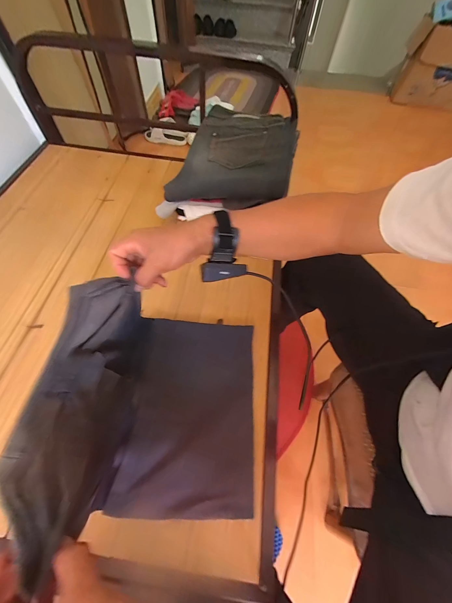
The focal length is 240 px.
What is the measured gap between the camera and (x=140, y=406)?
0.396 m

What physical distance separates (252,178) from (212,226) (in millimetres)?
239

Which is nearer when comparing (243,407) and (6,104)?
(243,407)

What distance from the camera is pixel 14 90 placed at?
0.669 meters

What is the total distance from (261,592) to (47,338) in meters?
0.527

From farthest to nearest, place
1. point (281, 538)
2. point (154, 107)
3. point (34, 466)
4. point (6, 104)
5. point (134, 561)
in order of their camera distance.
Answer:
1. point (154, 107)
2. point (6, 104)
3. point (281, 538)
4. point (134, 561)
5. point (34, 466)

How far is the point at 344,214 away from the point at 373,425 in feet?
1.167

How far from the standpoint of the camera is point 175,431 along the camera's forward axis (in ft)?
1.292

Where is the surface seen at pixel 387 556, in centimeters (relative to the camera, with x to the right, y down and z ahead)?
(21.6, 34.2, 31.8)

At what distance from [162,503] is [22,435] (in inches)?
8.24

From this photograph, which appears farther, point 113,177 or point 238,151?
point 113,177

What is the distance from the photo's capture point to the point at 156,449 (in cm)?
37.3

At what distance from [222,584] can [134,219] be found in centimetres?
73.1

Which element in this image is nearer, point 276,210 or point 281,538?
point 276,210

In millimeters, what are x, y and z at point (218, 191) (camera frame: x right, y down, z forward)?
(-16, -233, 501)

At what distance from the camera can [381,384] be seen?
42.8 centimetres

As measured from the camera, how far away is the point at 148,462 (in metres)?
0.361

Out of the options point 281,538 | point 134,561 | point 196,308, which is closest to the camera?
point 134,561

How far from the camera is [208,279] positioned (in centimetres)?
35.8

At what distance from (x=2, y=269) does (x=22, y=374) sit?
0.276m

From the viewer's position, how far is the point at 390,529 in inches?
12.95

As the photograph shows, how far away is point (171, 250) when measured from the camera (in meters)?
0.315

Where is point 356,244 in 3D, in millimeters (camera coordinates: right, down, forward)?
(180, -79, 328)
